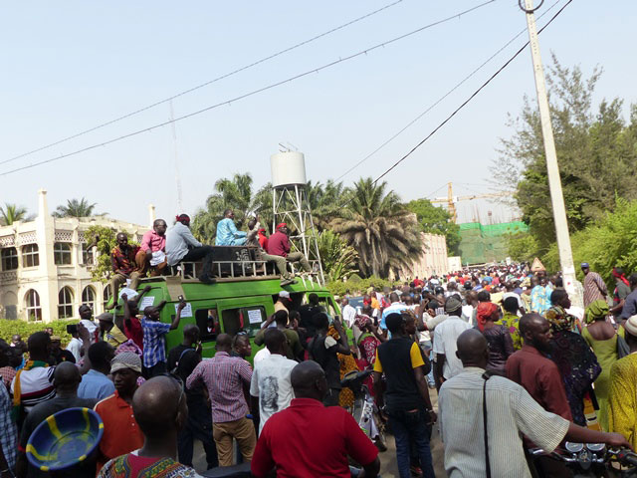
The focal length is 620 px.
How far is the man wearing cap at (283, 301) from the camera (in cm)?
1008.6
